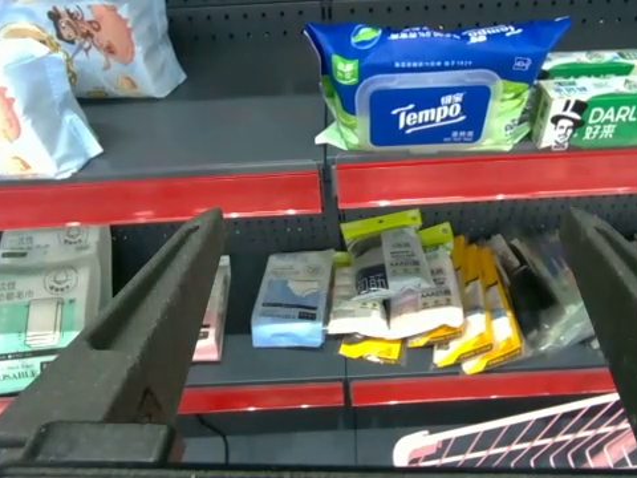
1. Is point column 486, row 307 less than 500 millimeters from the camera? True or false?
false
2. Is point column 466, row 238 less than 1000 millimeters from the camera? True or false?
true
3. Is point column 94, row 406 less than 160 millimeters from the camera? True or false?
true
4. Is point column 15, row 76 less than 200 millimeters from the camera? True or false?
false
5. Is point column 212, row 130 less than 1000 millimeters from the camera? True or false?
true
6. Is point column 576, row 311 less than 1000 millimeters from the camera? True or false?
true
